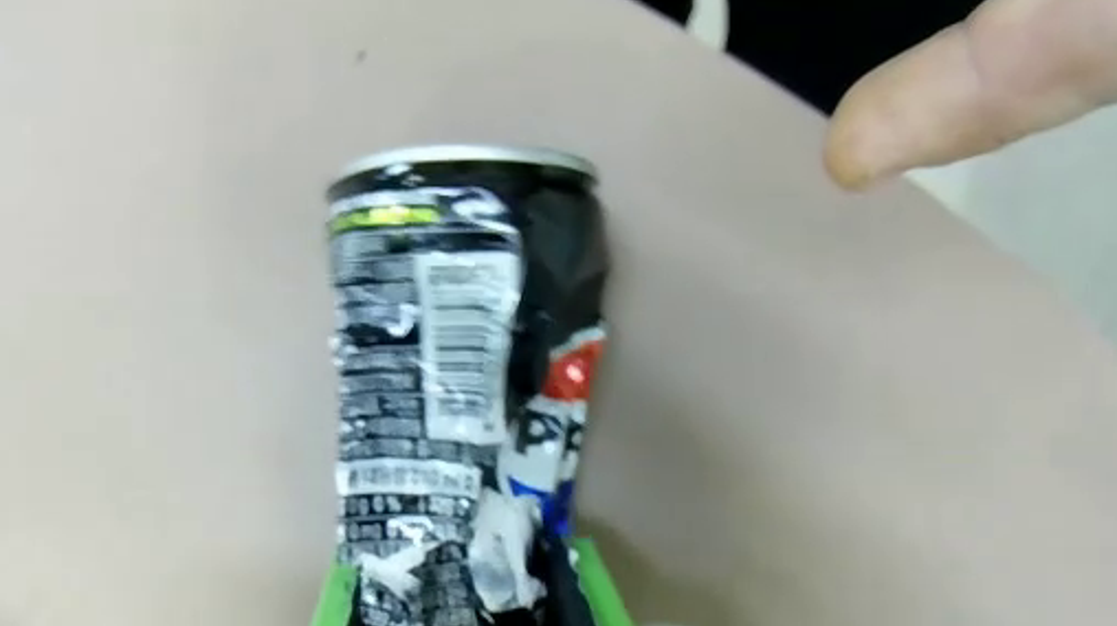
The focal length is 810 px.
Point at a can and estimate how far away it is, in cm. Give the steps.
Position in the image: (471, 262)
Edges: (337, 472), (574, 466)
Span in the image = √((574 − 337)² + (472 − 466)²) = 237 px
Real span ≈ 4.3 cm
Depth = focal length × real span ÷ span in the image = 810 × 4.3 ÷ 237 = 14.7 cm
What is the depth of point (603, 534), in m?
0.172
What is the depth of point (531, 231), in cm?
13.8
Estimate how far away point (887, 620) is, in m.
0.163
